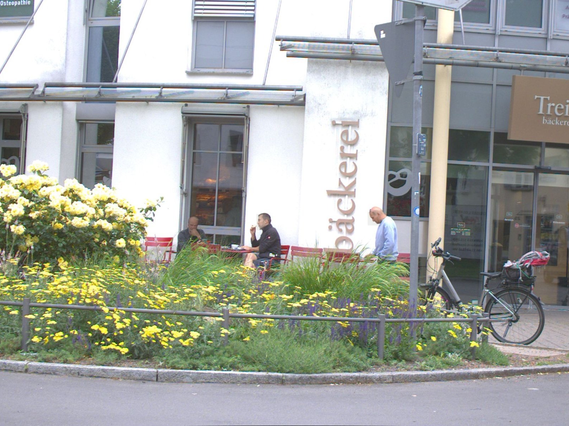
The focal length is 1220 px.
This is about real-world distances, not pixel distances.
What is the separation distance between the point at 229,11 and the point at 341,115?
8.46ft

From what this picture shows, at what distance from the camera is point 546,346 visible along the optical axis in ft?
48.4

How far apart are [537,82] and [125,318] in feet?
35.4

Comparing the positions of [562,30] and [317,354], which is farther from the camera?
[562,30]

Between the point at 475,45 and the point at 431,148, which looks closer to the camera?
the point at 475,45

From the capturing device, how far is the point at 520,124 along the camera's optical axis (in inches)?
764

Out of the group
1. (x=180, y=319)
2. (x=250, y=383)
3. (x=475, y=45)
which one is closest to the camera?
(x=250, y=383)

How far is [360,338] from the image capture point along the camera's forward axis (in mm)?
10704

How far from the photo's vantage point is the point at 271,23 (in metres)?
19.5

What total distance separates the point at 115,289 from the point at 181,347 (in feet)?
3.55

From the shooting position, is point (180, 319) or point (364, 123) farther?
point (364, 123)

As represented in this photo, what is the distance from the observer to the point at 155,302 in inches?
412

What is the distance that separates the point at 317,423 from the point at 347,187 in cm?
1112

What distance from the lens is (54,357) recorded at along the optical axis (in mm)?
9599

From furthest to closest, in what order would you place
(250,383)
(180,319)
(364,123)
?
1. (364,123)
2. (180,319)
3. (250,383)

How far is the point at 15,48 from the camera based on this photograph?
21.3 m

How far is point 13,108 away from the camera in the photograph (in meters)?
21.1

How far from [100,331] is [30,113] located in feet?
37.9

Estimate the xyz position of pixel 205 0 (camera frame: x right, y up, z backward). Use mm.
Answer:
(-1288, 3440, -19863)

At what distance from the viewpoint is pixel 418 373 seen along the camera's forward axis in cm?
1039

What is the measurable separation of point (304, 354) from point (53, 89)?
12142 millimetres

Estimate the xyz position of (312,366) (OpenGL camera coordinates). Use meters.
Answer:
(0.22, -1.24, -9.84)

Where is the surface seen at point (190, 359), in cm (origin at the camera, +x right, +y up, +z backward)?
(-75, -116, -971)
